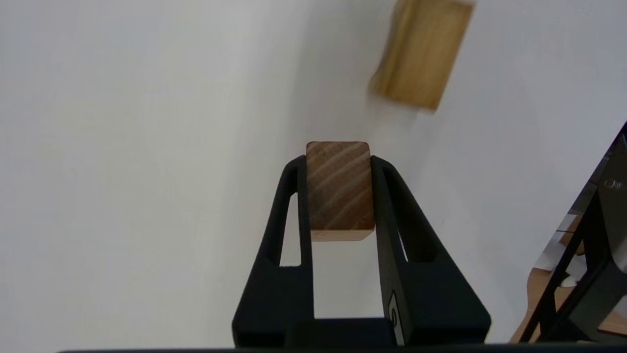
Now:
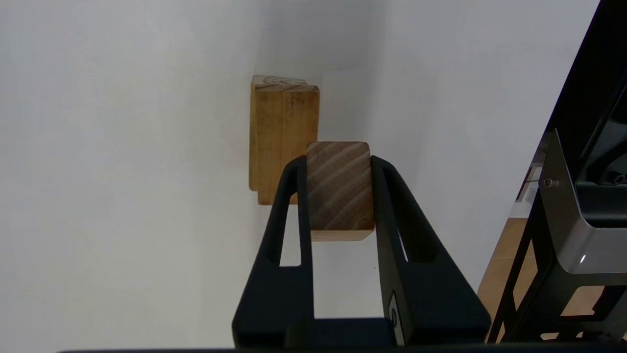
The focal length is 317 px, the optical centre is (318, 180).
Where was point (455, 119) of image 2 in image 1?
[555, 84]
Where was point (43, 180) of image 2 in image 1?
[186, 60]
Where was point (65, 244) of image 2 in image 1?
[178, 130]
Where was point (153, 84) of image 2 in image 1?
out of view
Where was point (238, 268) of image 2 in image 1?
hidden
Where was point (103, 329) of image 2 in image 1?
[176, 231]
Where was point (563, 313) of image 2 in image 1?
[605, 321]
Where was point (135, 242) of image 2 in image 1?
[240, 142]
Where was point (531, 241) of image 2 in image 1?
[582, 241]
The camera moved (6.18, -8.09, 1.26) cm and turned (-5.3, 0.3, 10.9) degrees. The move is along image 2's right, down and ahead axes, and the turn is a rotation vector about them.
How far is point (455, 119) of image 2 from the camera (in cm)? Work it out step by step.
Same point in image 1: (555, 84)
Lens distortion: small
Corrected for the turn = (555, 84) rotated by (5.3, -0.3, -10.9) degrees = (536, 6)
Parallax in y = 6 - 119 = -113 px
Pixels from centre = 6 - 180 = -174 px
Depth = (focal length * move down - pixels from centre * move ahead) / parallax = (317 * (-8.09) - (-174) * 1.26) / (-113) = (-2564.53 - (-219.24)) / (-113) = -2345.29 / (-113) = 20.8 cm
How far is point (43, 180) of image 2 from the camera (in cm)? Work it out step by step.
Same point in image 1: (186, 60)
Lens distortion: small
Corrected for the turn = (186, 60) rotated by (5.3, -0.3, -10.9) degrees = (155, 54)
Parallax in y = 54 - 180 = -126 px
Pixels from centre = 54 - 180 = -126 px
Depth = (focal length * move down - pixels from centre * move ahead) / parallax = (317 * (-8.09) - (-126) * 1.26) / (-126) = (-2564.53 - (-158.76)) / (-126) = -2405.77 / (-126) = 19.1 cm
